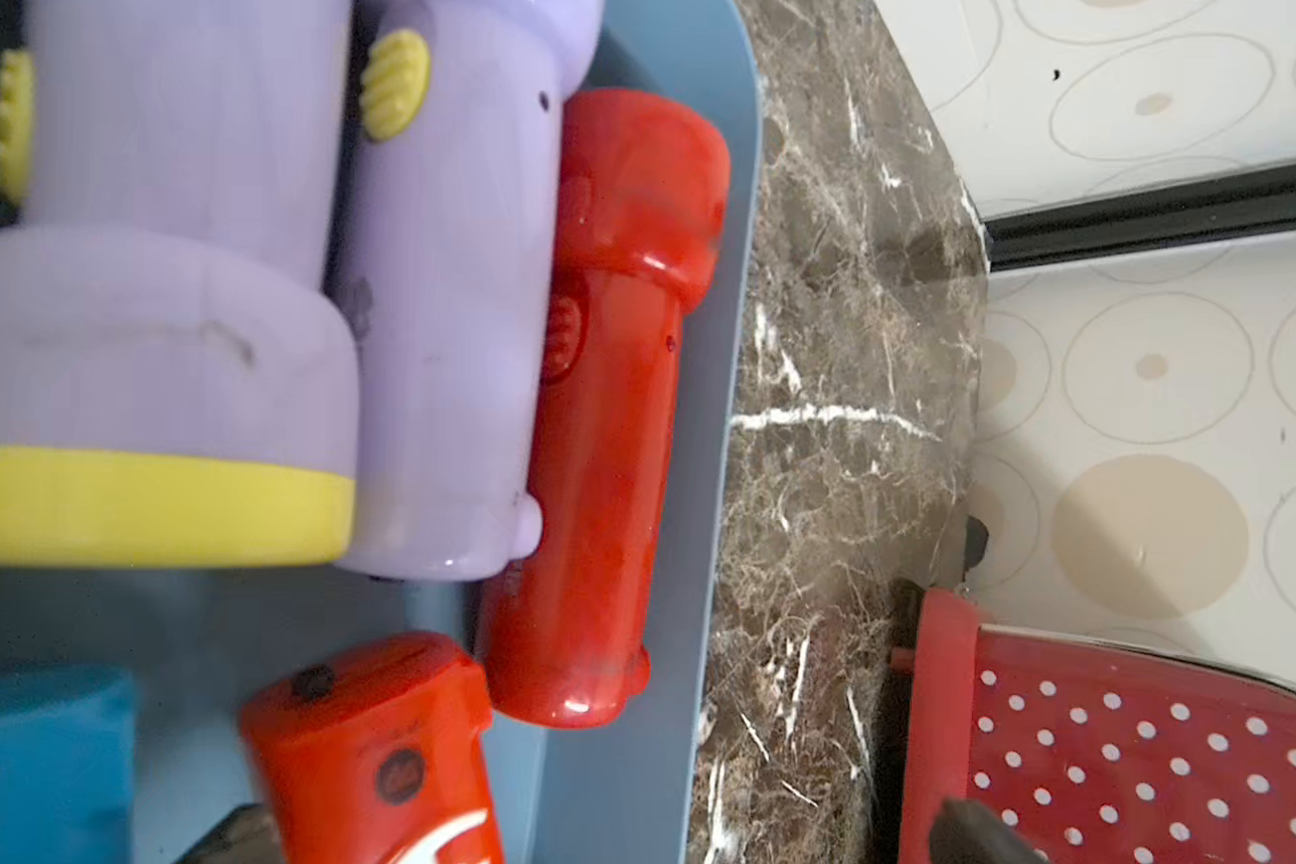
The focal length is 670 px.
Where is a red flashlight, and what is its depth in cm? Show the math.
Position in the image: (647, 159)
Endpoints: (551, 724), (654, 97)
Span in the image = sqrt((654 - 551)**2 + (724 - 97)**2) = 635 px
True span ~ 11.9 cm
Depth = focal length * true span / span in the image = 670 * 11.9 / 635 = 12.6 cm
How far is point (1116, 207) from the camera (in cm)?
47.9
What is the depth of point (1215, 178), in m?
0.45
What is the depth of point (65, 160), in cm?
7.3
